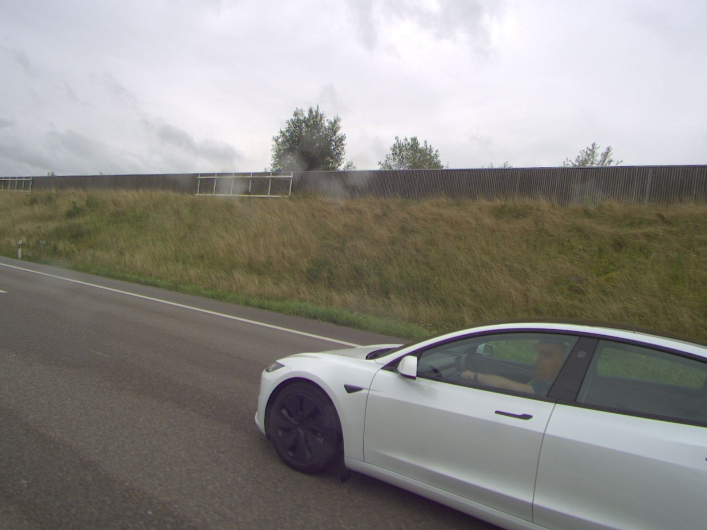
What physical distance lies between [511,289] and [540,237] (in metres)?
3.98

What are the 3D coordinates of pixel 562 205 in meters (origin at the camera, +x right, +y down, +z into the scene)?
(10.85, -2.97, 22.72)

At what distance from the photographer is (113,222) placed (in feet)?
118

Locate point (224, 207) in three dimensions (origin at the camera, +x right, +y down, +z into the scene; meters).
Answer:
(-9.42, -4.03, 32.07)

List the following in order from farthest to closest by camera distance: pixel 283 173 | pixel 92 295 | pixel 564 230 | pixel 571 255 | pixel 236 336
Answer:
pixel 283 173 → pixel 564 230 → pixel 571 255 → pixel 92 295 → pixel 236 336

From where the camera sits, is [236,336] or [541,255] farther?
[541,255]

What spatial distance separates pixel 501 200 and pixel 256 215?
602 inches

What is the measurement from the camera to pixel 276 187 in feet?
108

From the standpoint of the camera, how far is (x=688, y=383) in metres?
2.46

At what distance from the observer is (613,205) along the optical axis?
19.8 m

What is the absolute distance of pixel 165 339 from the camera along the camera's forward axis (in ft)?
25.6

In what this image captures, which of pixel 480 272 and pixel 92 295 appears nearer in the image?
pixel 92 295

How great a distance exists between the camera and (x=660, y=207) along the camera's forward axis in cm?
1974

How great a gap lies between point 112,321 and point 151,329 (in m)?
1.00

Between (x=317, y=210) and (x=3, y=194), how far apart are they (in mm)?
50209

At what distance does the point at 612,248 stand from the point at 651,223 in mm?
2461

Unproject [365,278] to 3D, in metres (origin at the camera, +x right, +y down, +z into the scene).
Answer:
(0.54, 0.57, 19.71)

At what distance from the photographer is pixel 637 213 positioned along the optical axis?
1954 cm

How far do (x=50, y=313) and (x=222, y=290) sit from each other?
12.7 m

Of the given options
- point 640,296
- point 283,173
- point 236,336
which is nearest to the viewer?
point 236,336

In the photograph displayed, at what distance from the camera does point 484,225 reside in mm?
21182

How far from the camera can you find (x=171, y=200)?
36.2 meters

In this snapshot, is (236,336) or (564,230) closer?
(236,336)
